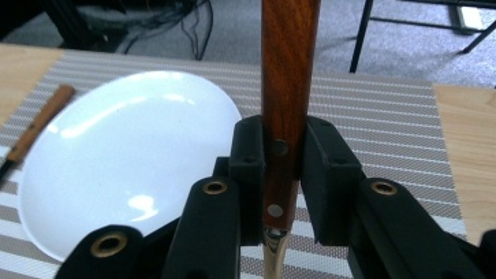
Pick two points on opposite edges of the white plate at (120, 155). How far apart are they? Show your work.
True span ≈ 20.3 cm
Edges: (18, 212), (234, 104)
Span in pixels = √((234 − 18)² + (212 − 104)²) = 241 px
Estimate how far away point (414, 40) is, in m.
1.217
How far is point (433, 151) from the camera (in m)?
0.260
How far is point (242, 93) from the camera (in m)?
0.323
